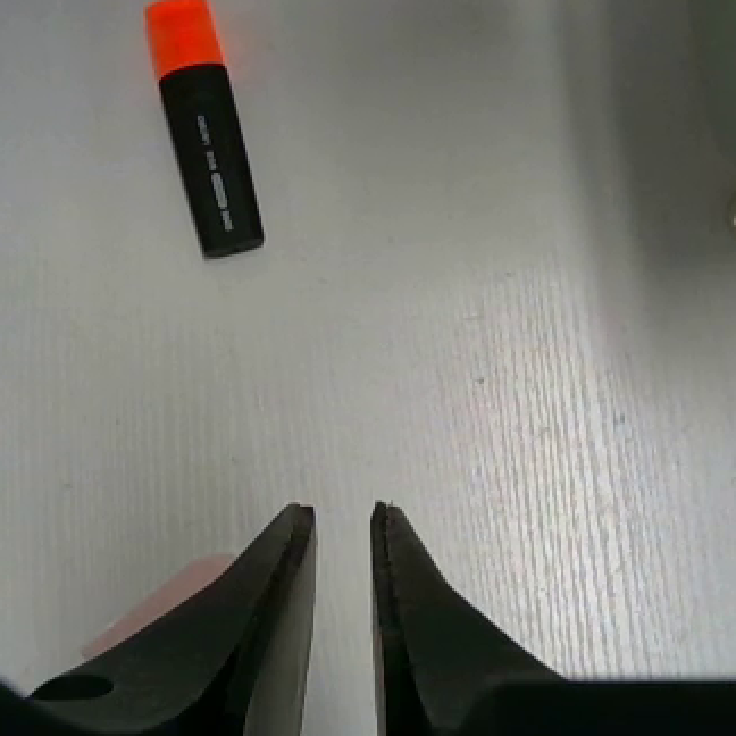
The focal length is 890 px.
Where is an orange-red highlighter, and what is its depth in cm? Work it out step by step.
Position in the image: (189, 69)
Edge pixels: (171, 133), (237, 117)
Span in the image = √((237 − 171)² + (133 − 117)²) = 68 px
Actual span ≈ 2.6 cm
Distance from the camera = focal length × actual span ÷ span in the image = 890 × 2.6 ÷ 68 = 34.0 cm
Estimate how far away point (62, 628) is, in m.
0.321
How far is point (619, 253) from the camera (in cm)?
34.1
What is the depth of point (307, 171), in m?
0.350
